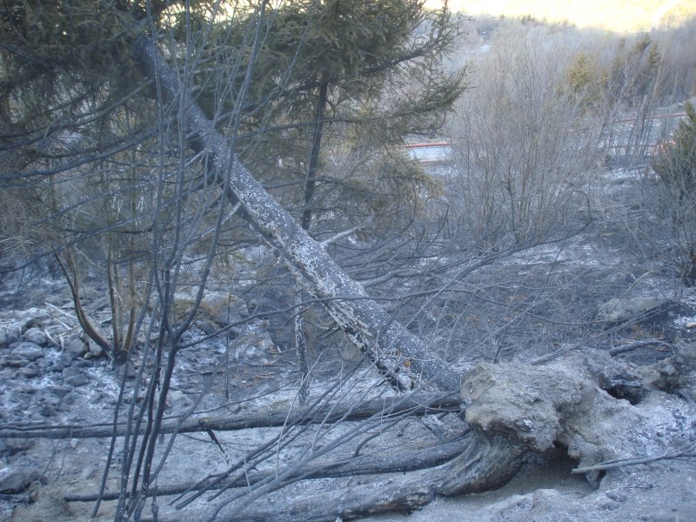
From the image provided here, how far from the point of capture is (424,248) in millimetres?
6570

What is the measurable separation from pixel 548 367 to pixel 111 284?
4.99m

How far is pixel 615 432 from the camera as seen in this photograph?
320 centimetres

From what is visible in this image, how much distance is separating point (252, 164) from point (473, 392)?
3944 mm

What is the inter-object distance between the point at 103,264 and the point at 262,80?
2.58 meters

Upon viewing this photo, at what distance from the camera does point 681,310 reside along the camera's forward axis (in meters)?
7.07

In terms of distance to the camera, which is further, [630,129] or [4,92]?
[630,129]

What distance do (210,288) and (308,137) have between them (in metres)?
2.66

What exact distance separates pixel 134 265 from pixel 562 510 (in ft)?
18.1

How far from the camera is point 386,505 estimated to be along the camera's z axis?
3105 mm

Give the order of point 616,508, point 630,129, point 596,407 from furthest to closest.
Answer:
1. point 630,129
2. point 596,407
3. point 616,508

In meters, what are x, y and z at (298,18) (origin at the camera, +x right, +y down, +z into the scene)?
(-0.47, -2.33, 5.59)

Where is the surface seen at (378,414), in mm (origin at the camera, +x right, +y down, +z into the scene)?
(160, 816, 3090)

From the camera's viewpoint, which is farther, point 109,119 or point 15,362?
point 15,362

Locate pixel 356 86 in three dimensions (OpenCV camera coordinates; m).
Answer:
(0.09, -1.88, 6.26)

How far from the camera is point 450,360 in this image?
15.9ft

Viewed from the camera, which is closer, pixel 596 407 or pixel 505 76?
pixel 596 407

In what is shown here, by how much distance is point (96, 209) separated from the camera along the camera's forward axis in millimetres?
5746

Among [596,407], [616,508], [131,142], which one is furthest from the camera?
[131,142]

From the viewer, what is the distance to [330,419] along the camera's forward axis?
12.9ft

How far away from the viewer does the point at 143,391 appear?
6.67 m

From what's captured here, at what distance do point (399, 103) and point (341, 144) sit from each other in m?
1.05

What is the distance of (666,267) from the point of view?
8188 mm
